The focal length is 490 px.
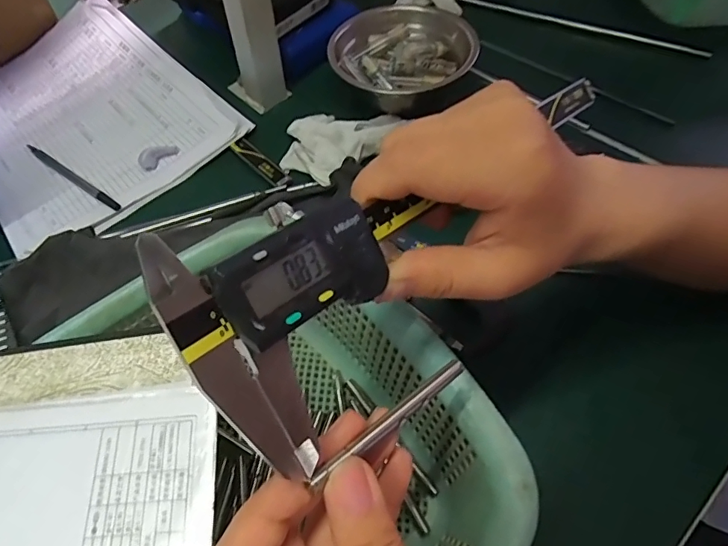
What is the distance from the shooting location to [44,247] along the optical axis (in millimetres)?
352

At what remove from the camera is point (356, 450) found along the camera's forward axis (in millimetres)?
164

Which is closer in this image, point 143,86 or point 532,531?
point 532,531

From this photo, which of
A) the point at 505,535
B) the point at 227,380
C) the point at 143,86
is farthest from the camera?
the point at 143,86

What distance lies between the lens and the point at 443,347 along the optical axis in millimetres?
248

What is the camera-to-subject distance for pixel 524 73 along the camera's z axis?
505mm

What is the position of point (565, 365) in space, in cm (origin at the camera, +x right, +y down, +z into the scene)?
(14.9, 6.9, 38.6)

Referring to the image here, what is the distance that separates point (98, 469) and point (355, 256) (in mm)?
148

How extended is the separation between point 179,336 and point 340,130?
12.98 inches

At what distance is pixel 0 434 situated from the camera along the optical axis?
209 mm

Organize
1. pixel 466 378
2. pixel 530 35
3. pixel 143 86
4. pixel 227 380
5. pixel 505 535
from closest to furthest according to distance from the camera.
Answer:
1. pixel 227 380
2. pixel 505 535
3. pixel 466 378
4. pixel 143 86
5. pixel 530 35

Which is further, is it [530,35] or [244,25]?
[530,35]

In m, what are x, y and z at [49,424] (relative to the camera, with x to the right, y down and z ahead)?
(-0.143, 0.069, 0.212)

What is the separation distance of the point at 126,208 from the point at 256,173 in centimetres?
11.4

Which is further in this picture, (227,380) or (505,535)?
(505,535)

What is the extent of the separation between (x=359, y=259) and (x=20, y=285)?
30.9cm

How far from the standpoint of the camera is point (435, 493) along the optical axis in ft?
0.902

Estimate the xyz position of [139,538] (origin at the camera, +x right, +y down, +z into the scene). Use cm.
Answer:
(-8.9, 10.6, 18.9)

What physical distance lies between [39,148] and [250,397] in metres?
0.432

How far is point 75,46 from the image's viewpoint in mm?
509

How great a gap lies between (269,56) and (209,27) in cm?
15.5

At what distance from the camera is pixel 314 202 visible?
15.23 inches

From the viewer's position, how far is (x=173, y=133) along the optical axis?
1.458 ft
